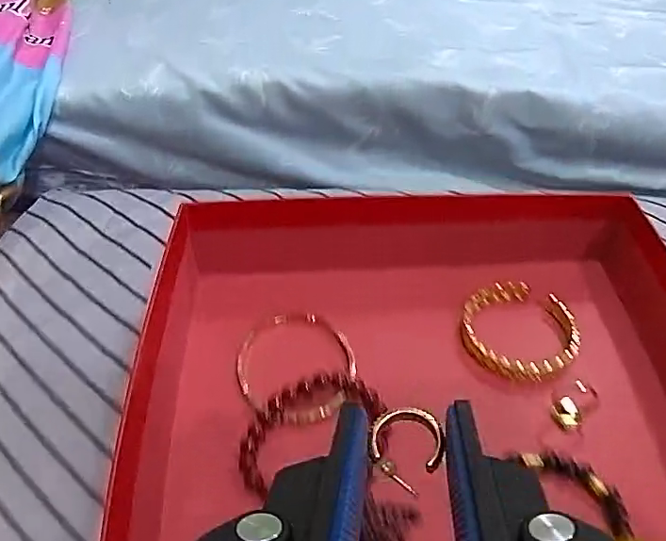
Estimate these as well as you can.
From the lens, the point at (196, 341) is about 10.9 in away.
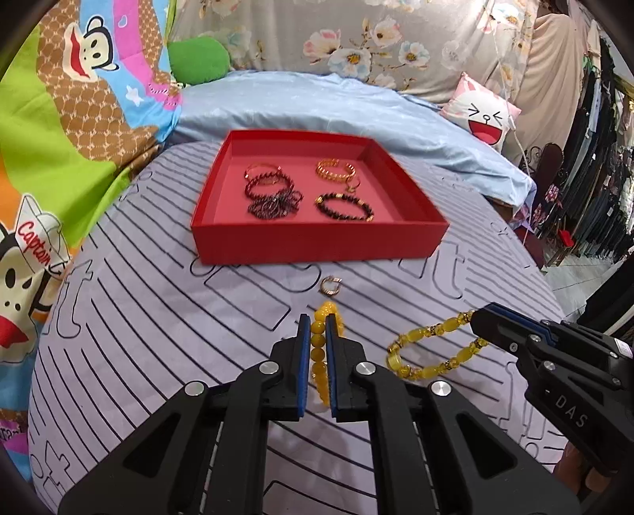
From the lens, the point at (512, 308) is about 8.7 in away.
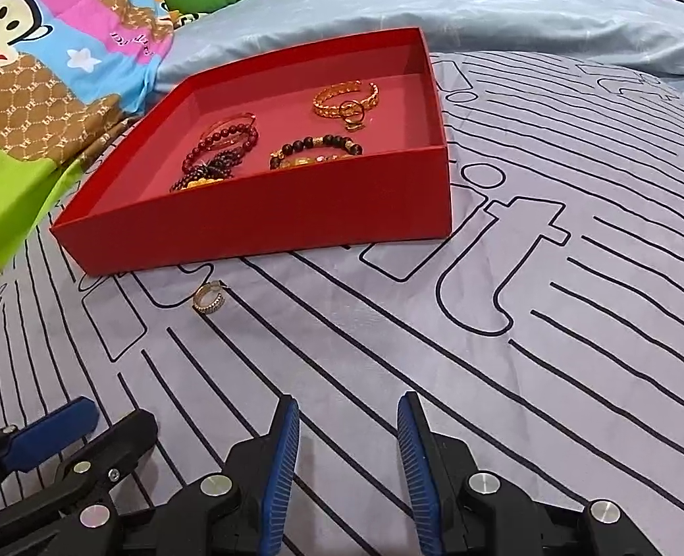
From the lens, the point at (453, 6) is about 16.8 in away.
